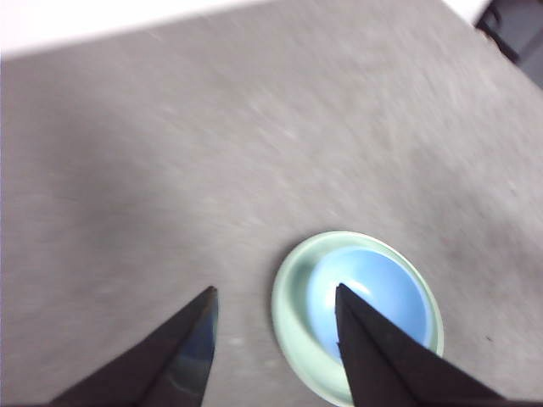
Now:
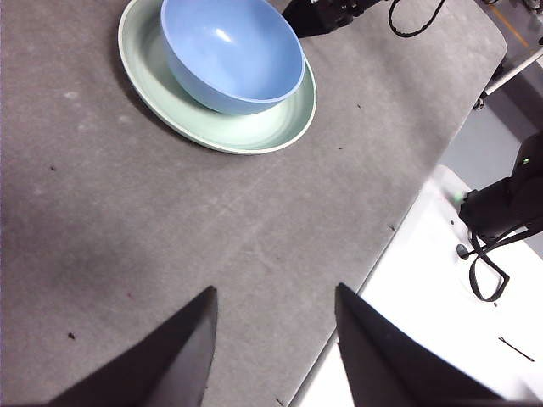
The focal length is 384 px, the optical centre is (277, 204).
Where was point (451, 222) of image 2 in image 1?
out of view
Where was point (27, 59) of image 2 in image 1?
hidden
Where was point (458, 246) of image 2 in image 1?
out of view
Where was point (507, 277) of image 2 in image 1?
out of view
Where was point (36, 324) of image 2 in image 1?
out of view
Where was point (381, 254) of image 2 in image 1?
out of view
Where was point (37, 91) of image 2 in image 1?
hidden
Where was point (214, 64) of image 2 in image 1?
hidden
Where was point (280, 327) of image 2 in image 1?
out of view
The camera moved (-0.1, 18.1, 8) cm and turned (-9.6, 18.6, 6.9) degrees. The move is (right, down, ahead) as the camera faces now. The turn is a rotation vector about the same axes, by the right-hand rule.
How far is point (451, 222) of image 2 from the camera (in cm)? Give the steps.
In image 1: out of view, so can't triangulate
Estimated depth: about 48.2 cm
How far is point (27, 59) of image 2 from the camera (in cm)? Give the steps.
In image 1: hidden, so can't triangulate
Estimated depth: about 31.1 cm
